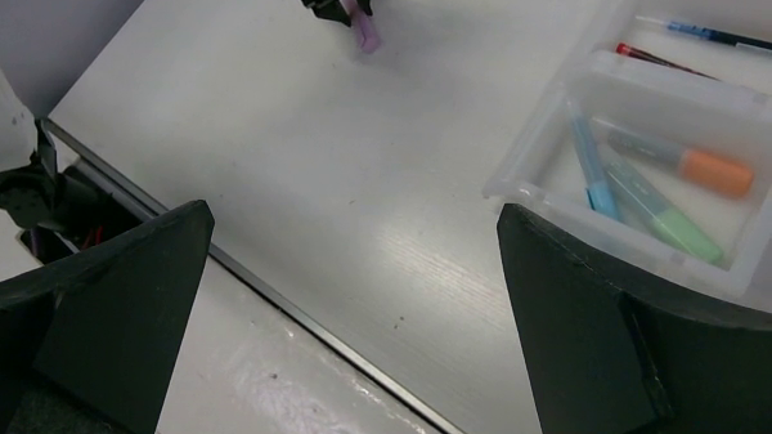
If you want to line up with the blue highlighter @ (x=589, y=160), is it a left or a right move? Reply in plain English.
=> To center on the blue highlighter @ (x=589, y=160), the arm must translate right.
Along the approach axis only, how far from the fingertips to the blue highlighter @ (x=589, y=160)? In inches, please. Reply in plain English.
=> For the fingertips to be even with the blue highlighter @ (x=589, y=160), the arm must advance 6.9 inches.
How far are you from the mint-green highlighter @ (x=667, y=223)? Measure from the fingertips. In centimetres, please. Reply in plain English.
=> The gap from the gripper tips to the mint-green highlighter @ (x=667, y=223) is around 31.7 centimetres.
